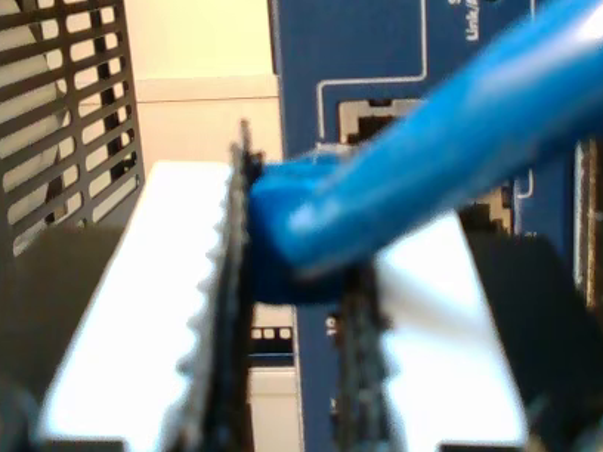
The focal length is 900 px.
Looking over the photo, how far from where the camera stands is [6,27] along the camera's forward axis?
39.9 cm

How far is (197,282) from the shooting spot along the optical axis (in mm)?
85

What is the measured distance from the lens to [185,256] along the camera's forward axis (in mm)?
90

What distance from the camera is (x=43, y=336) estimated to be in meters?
0.078

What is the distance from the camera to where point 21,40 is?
0.413 meters

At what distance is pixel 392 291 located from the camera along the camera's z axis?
0.085 m

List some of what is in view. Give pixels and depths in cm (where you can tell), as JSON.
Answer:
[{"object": "socket", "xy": [371, 115], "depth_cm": 14.3}, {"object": "cable", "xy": [549, 65]}]

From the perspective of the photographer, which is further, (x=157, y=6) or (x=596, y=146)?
(x=157, y=6)

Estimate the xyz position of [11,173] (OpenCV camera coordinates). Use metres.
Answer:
(-0.128, -0.023, 0.403)

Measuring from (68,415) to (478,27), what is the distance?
92 mm

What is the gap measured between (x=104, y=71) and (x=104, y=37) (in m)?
0.020

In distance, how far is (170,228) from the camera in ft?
0.313

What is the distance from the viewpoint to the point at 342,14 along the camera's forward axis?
0.138 metres

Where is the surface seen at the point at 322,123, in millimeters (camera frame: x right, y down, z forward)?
(3, -17, 144)

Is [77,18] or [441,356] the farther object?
[77,18]

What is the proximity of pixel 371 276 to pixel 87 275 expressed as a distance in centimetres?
2.7

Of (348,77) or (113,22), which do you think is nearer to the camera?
(348,77)

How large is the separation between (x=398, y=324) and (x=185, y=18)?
216.7cm
